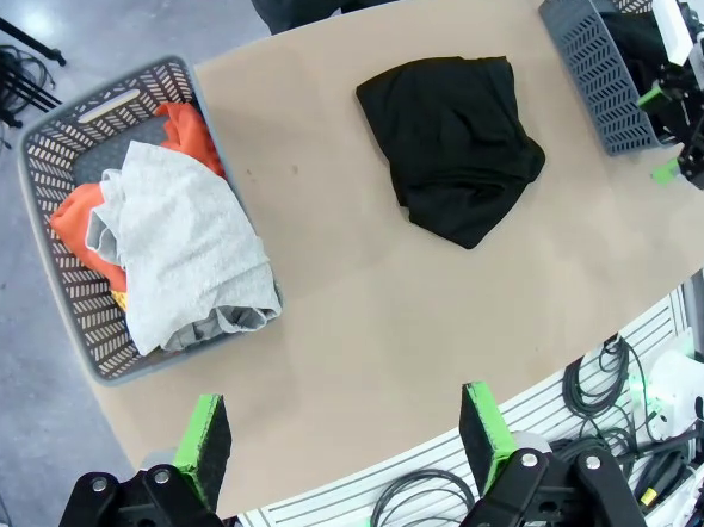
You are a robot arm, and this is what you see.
Prompt: camera distance: point (5,156) less than point (316,44)? True or false?
Response: False.

Prompt: What depth does the camera see point (474,61) at?
Response: 0.520 m.

Prompt: How far is point (368,130) away from point (422,351)?
Response: 0.300 m.

Prompt: Estimate how far point (5,156) lies from point (24,271) in the physical scene.
Response: 0.470 m.

Prompt: I need to know which of point (131,346) and point (24,271) is farther from the camera.
Response: Point (24,271).

Prompt: distance from camera to point (422,351)?
Response: 0.562 m.

Prompt: How far away does point (368,130) sit from the point where this was shot?
Response: 0.546 m.

